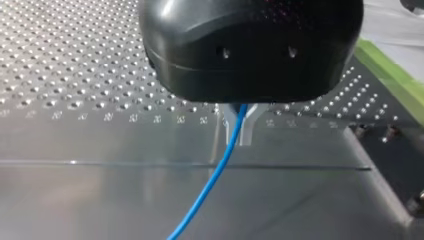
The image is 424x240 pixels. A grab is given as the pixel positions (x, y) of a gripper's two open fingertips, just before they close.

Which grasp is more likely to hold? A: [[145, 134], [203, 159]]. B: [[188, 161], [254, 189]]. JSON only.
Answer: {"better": "B", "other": "misses"}

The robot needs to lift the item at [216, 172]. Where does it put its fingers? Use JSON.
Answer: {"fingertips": [[200, 162], [245, 182]]}

